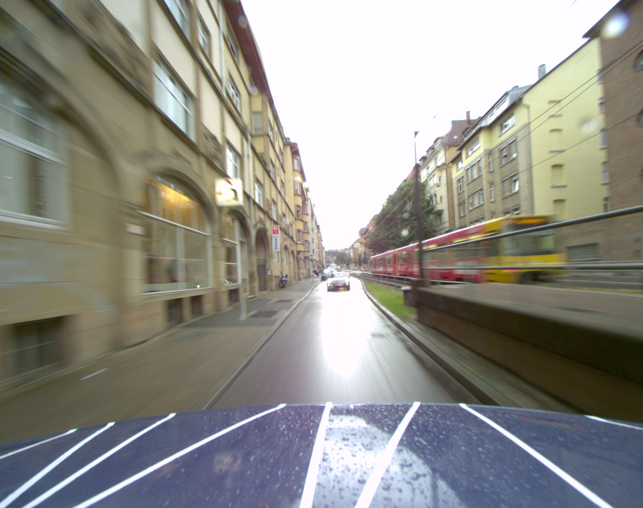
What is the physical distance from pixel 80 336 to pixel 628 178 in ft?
86.9

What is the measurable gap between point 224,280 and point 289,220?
62.3 feet

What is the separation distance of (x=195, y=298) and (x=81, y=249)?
3847mm

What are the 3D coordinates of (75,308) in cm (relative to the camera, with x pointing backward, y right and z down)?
(-442, -409, 92)

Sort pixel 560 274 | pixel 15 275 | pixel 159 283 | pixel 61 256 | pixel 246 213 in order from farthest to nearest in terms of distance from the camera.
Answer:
pixel 246 213 > pixel 560 274 > pixel 159 283 > pixel 61 256 > pixel 15 275

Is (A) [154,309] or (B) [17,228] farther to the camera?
(A) [154,309]

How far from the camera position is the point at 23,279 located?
3.75m

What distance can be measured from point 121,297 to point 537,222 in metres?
13.7

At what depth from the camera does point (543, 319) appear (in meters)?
3.11

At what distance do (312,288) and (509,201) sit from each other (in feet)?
73.5

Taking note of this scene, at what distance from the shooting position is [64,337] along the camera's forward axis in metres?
4.23

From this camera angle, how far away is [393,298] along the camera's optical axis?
41.6 ft

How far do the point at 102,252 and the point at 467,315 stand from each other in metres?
6.48

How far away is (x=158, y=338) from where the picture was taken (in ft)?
20.9

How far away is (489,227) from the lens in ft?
38.9

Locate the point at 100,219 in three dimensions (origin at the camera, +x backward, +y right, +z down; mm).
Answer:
(-5085, -4129, -628)

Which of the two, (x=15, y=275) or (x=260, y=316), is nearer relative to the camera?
(x=15, y=275)

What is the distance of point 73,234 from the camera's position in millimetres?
4529

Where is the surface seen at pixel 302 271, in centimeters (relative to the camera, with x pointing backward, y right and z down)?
(-3847, -273, 267)

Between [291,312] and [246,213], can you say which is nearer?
[291,312]

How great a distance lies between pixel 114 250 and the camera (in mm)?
5228

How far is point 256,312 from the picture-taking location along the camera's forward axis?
32.4ft

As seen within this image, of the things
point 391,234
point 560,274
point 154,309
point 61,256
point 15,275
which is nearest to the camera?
point 15,275
